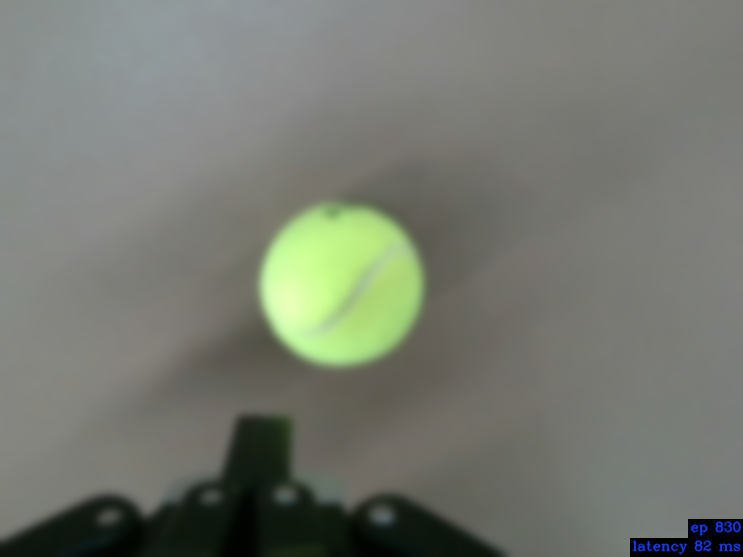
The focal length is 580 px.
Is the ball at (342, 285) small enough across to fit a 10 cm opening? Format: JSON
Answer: {"result": true}
